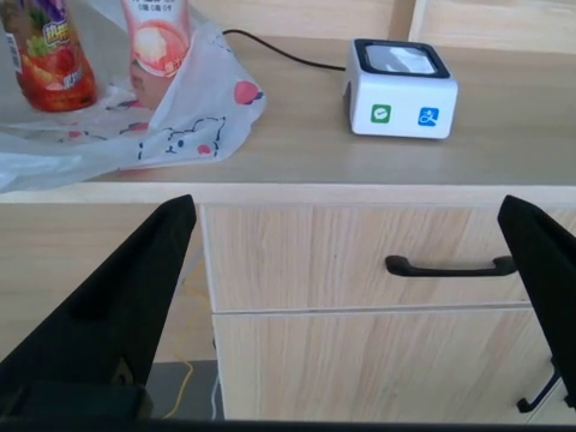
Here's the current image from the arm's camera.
- i need the depth for point column 25, row 276
In millimeters, please. Answer in JSON.
- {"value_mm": 1011}
- Which is closer to where the photo was taken from, the bag seen at column 184, row 126 or point column 316, row 57? Answer in JSON.
- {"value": "bag seen at column 184, row 126"}
- At what distance from the camera does point column 269, row 322 appear? In millimeters, please. Answer in JSON.
- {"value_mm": 411}
